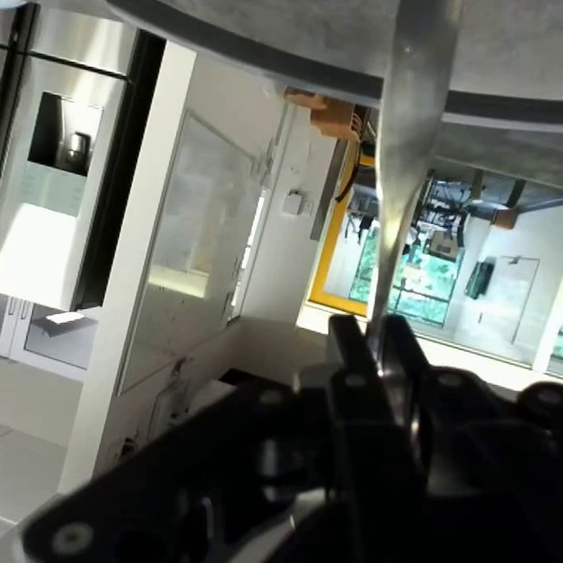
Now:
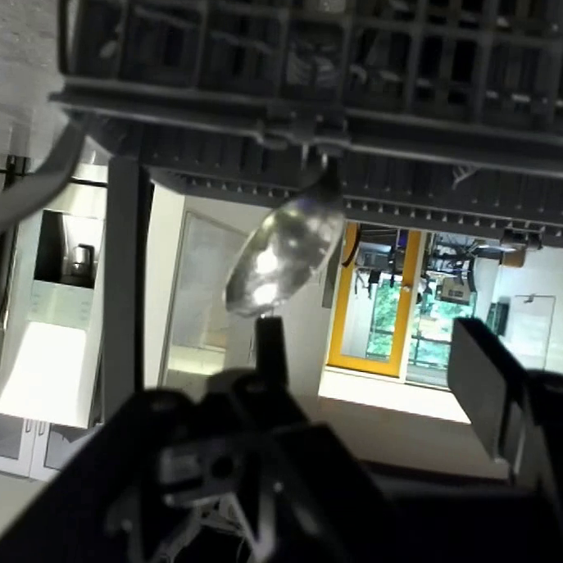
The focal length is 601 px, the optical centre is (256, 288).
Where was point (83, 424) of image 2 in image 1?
[65, 307]
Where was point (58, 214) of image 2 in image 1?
[58, 97]
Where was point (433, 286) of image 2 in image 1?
[423, 238]
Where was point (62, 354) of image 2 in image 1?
[51, 238]
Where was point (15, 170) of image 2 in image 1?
[17, 48]
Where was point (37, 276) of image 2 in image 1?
[31, 158]
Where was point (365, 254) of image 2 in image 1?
[360, 199]
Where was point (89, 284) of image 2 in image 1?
[83, 172]
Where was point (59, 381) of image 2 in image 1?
[46, 265]
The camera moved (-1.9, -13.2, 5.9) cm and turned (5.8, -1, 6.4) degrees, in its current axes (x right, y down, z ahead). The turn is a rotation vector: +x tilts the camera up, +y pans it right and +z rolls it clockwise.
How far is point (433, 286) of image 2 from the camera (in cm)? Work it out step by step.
Match in image 1: (423, 238)
Lens distortion: small
Corrected for the turn = (423, 238) rotated by (-5.8, 1, -6.4) degrees = (430, 280)
Parallax in y = 280 − 286 = -6 px, too small to triangulate
Depth by eye ≈ 646.7 cm
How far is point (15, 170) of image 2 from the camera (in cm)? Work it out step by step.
Match in image 1: (17, 48)
Lens distortion: small
Corrected for the turn = (17, 48) rotated by (-5.8, 1, -6.4) degrees = (16, 143)
Parallax in y = 143 − 170 = -27 px
Pixels from centre = 143 − 288 = -145 px
Depth = (focal length × move down − pixels from centre × move ahead) / parallax = (601 × (-13.2) − (-145) × 5.9) / (-27) = (-7933.2 − (-855.5)) / (-27) = -7077.7 / (-27) = 262.1 cm
